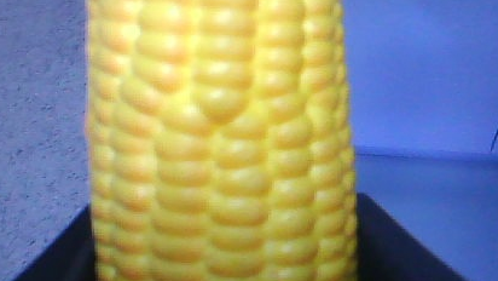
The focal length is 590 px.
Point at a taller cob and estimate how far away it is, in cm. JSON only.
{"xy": [219, 127], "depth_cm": 8.7}
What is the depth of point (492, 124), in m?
1.125
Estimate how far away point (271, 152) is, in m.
0.088
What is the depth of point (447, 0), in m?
0.907
